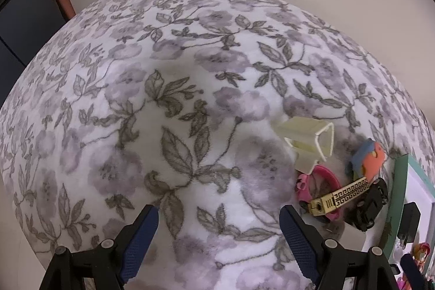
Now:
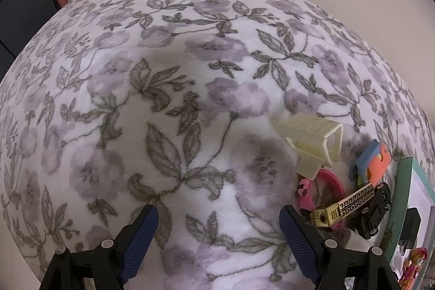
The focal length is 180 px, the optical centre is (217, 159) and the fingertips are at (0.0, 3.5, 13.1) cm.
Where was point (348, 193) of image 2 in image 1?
[343, 186]
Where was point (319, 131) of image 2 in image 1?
[311, 130]
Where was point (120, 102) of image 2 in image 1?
[137, 108]
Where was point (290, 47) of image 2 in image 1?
[288, 57]
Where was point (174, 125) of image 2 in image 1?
[186, 128]
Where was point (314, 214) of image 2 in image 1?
[311, 204]
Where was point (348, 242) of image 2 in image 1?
[342, 234]
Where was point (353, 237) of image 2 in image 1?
[350, 230]
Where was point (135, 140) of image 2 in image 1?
[151, 141]
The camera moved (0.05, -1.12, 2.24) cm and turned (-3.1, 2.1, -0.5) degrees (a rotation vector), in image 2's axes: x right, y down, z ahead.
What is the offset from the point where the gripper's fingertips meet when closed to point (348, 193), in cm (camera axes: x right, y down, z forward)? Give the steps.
In image 1: (343, 186)
Lens distortion: too large to triangulate
Estimated depth ≈ 15.9 cm
Right of the camera ≈ 14.6 cm
Down from the camera ≈ 3.8 cm
From the fingertips = (right, down, depth) - fingertips = (14.6, 3.8, 15.9) - (0.0, 3.5, 13.1) = (14.6, 0.3, 2.8) cm
Would closing now pinch that exact spot? no
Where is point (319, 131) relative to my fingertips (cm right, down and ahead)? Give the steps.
In image 1: (311, 130)
Lens distortion: significant, but it mostly cancels in the depth
Corrected for the turn = (311, 130) rotated by (3.1, -2.1, 0.5) degrees = (304, 121)
Parallax in x = 304 - 319 = -15 px
Pixels from centre = 304 - 217 = 87 px
Depth = (focal length * move right - pixels from centre * move ahead) / parallax = (180 * 0.05 - 87 * 2.24) / (-15) = (9 - 194.88) / (-15) = -185.88 / (-15) = 12.4 cm
Right of the camera ≈ 7.9 cm
Down from the camera ≈ -2.2 cm
From the fingertips = (right, down, depth) - fingertips = (7.9, -2.2, 12.4) - (0.0, 3.5, 13.1) = (7.9, -5.7, -0.7) cm
Would closing now pinch that exact spot? no
